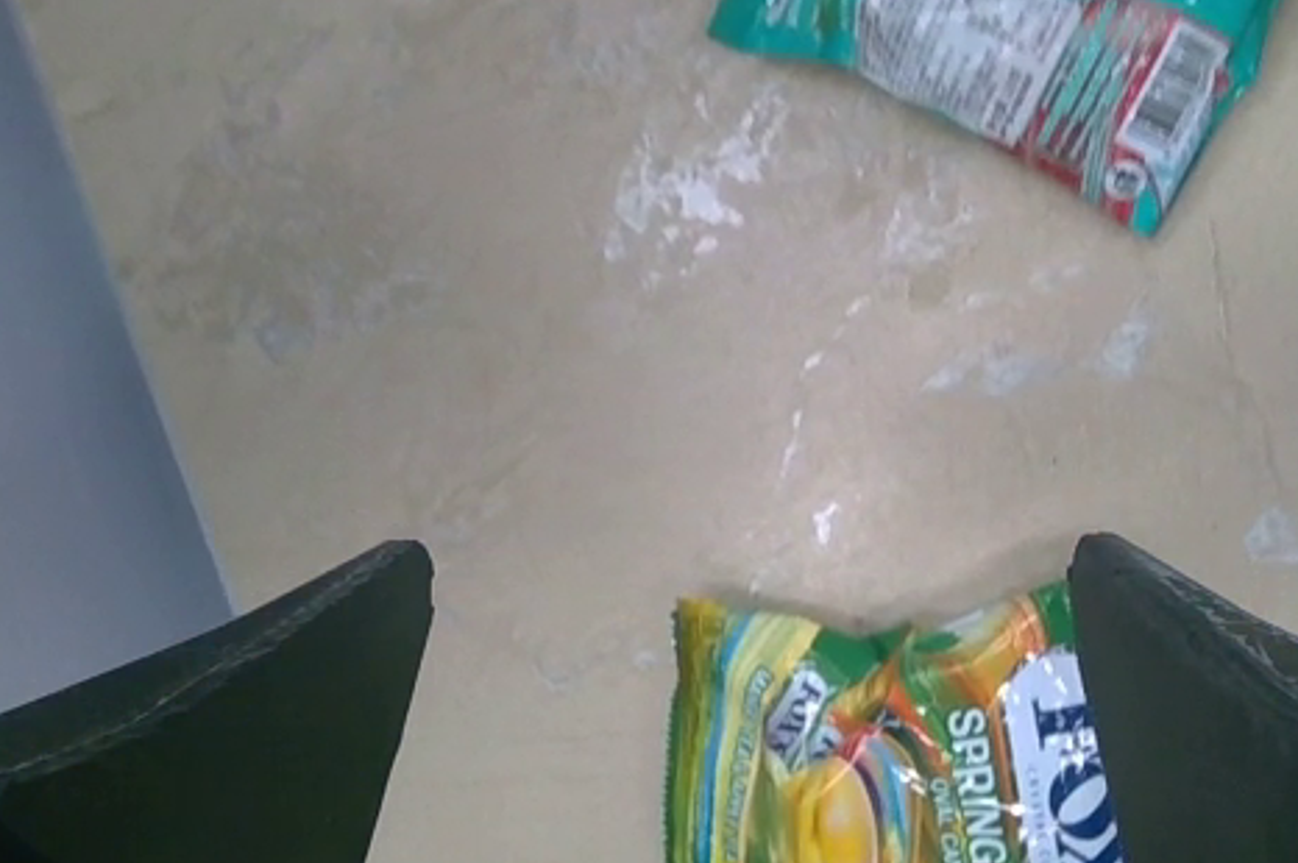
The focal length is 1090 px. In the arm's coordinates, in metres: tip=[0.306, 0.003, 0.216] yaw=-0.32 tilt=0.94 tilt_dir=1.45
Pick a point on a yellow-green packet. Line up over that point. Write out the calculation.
Yellow-green packet: pixel (895, 850)
Going straight down, the gripper lands at: (941, 511)
Offset right in the image ~ -0.011 m
Offset up in the image ~ -0.095 m
Image right, in the arm's axes = (cos(yaw), sin(yaw)) = (cos(-0.32), sin(-0.32)) = (0.949, -0.315)
Image up, in the arm's axes = (-sin(yaw), cos(yaw)) = (0.315, 0.949)
Move = offset right * image right + offset up * image up = -0.011 * (0.949, -0.315) + (-0.095) * (0.315, 0.949) = (-0.040, -0.087) m
Target = tip + move = (0.306, 0.003) + (-0.040, -0.087) = (0.266, -0.084) m
Distance to move = sqrt((-0.040)**2 + (-0.087)**2) = 0.096 m
Lined up before moving (within 0.02 m)? 0.096 >= 0.02, so no
